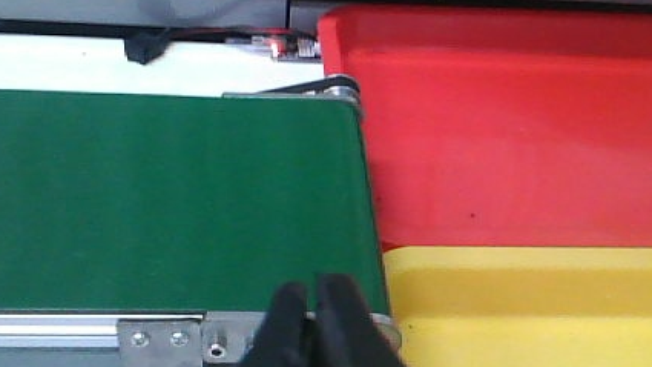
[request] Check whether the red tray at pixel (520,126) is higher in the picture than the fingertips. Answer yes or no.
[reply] Yes
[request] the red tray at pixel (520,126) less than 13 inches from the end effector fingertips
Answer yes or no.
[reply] No
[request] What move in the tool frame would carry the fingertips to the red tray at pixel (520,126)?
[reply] Right 5.9 inches, down 4.4 inches, forward 15.9 inches
